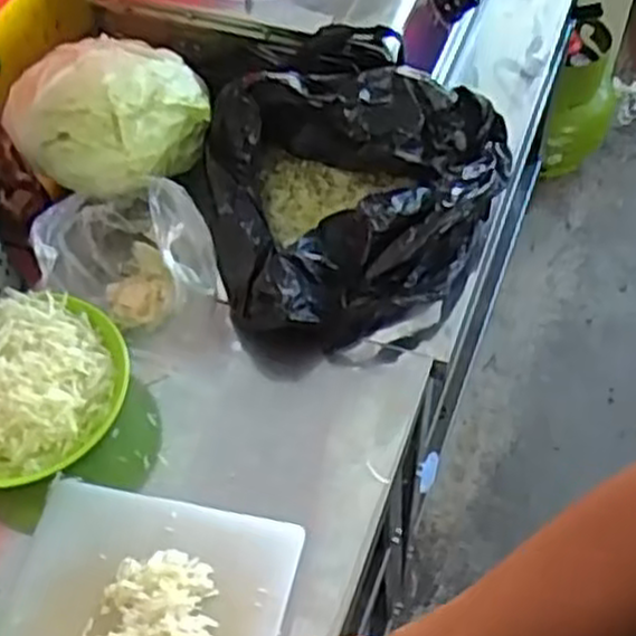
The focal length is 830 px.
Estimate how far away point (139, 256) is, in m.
0.683
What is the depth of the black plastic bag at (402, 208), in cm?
75.2
